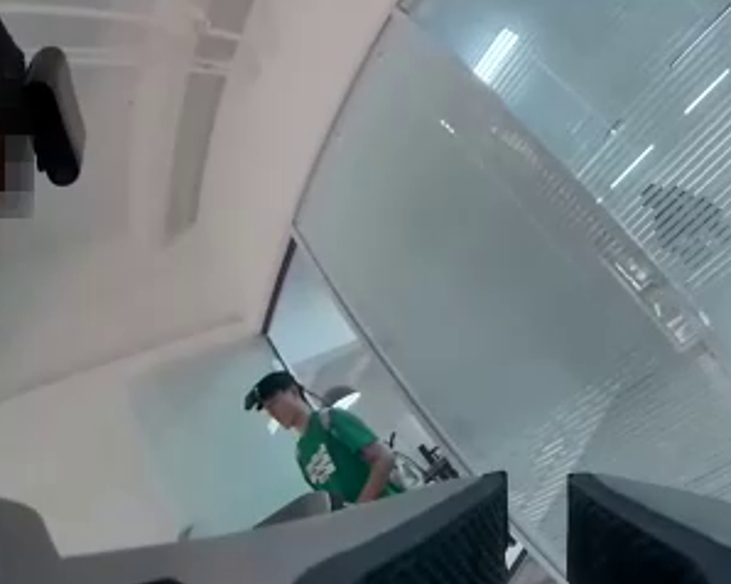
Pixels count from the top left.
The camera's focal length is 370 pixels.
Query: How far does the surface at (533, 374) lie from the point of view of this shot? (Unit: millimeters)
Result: Around 986 mm
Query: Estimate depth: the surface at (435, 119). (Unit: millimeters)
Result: Around 1057 mm
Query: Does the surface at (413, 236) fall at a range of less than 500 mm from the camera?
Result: No
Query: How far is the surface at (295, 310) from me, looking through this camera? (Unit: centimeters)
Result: Around 202.1 cm
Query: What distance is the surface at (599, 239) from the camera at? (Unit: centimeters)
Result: Around 74.6 cm
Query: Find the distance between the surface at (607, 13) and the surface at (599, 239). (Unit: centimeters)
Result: Around 55.4 cm
